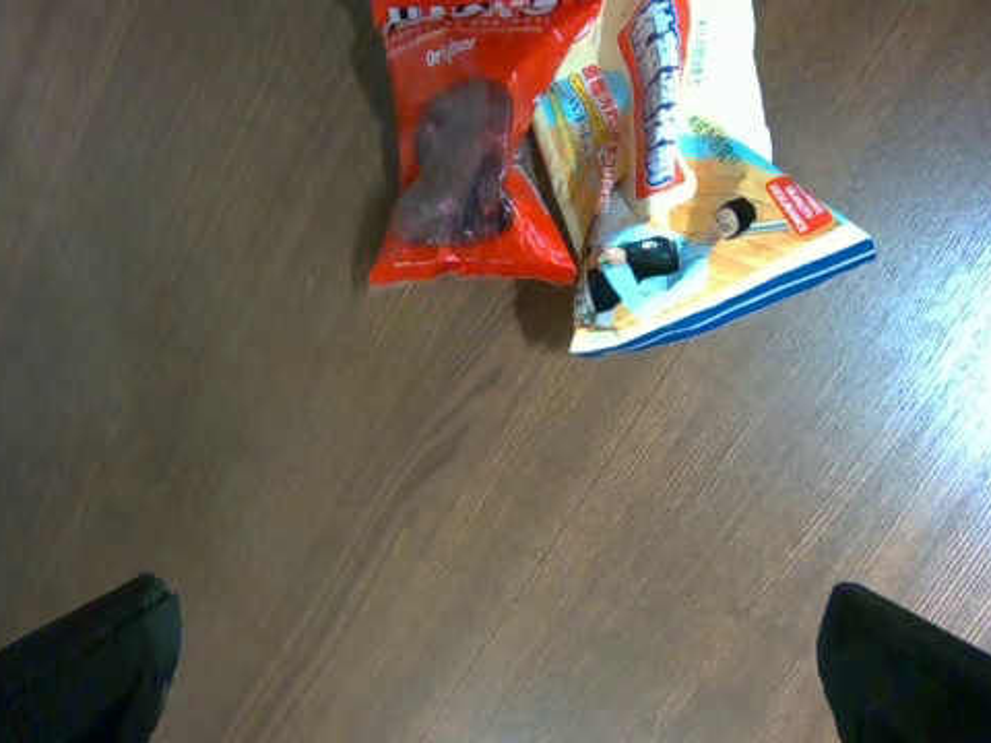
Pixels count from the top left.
Prompt: In which lateral direction, left or right, does the red snack bag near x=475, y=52 sit relative to the gripper?
A: right B: left
Response: B

Prompt: Across and up/down, how far is the packet near x=705, y=238 from where the TCP is pointing?
A: right by 89 millimeters; up by 3 millimeters B: left by 89 millimeters; up by 3 millimeters
Response: A

Prompt: Teleop check — nudging the hand 100 millimeters forward, would it still be short of the red snack bag?
A: No B: Yes
Response: B

Prompt: Going 100 millimeters along the direction the fingers point: short of the packet near x=705, y=238 still?
A: Yes B: No
Response: A

